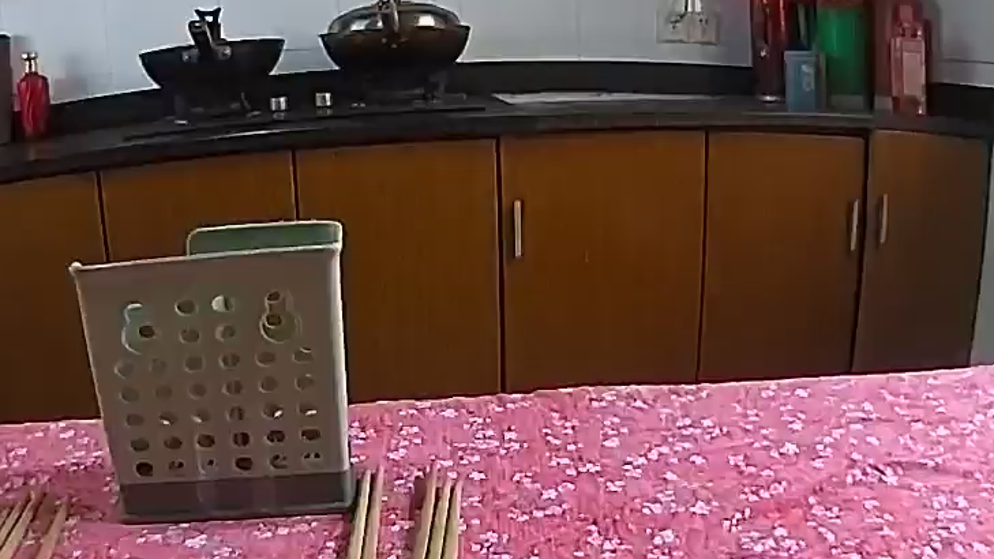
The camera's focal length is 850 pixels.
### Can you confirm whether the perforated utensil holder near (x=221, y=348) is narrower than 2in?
no

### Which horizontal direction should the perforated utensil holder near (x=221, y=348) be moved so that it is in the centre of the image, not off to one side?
right

